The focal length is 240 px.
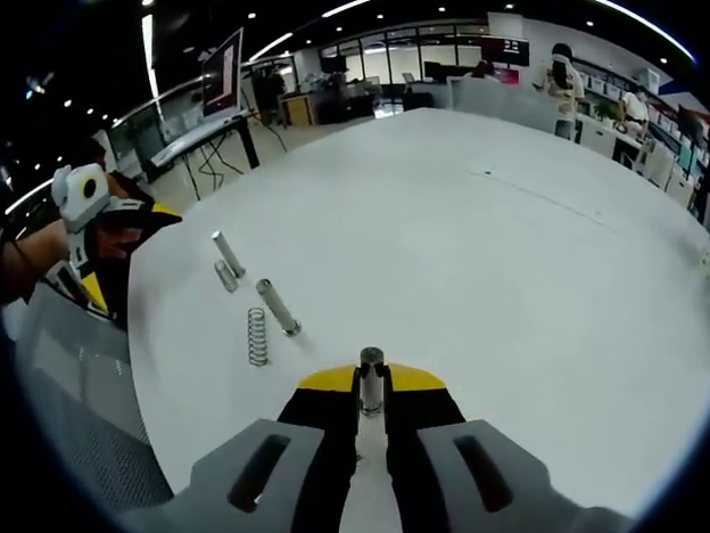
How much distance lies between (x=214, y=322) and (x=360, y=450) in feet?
0.596

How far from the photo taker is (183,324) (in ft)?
0.709

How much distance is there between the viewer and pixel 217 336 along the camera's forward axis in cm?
19.9

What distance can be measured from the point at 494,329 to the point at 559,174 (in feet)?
1.381

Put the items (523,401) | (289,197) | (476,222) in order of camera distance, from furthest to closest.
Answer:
1. (289,197)
2. (476,222)
3. (523,401)

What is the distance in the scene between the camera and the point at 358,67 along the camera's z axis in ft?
13.266

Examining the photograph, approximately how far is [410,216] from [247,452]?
0.910 ft

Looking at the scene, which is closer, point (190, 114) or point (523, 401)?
point (523, 401)

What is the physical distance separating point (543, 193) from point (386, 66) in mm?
5551

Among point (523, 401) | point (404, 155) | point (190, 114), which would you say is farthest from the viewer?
point (190, 114)

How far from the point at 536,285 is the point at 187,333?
35.3 centimetres

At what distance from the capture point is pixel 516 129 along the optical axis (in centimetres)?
57.9

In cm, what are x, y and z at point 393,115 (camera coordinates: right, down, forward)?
(14.4, -58.4, 79.6)

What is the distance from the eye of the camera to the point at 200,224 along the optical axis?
0.383 meters

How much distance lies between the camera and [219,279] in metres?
0.259

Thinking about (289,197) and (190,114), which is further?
(190,114)

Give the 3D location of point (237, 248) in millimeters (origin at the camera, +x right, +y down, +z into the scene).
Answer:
(-158, -23, 297)

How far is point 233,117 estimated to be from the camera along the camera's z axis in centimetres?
45.0

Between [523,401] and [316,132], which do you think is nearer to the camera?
[523,401]

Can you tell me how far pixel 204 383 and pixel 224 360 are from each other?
0.101 feet

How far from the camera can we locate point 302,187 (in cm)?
39.9

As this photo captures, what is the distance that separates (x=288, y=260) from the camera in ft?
0.855

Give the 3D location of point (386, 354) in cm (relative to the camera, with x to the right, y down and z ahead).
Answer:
(2.2, 6.3, 16.5)
